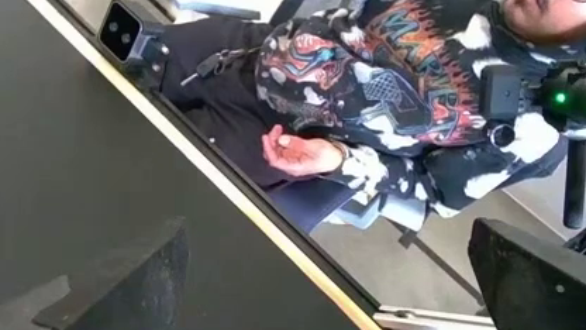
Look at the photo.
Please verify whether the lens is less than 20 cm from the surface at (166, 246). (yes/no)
yes

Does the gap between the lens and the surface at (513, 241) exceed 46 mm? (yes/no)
yes

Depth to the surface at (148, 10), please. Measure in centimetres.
About 42.2 cm from the camera.

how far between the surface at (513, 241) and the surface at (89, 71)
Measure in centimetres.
About 37.3 cm apart.

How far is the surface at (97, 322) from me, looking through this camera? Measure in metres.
Roughly 0.067 m.

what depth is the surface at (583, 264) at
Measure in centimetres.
Estimated at 7.8 cm.

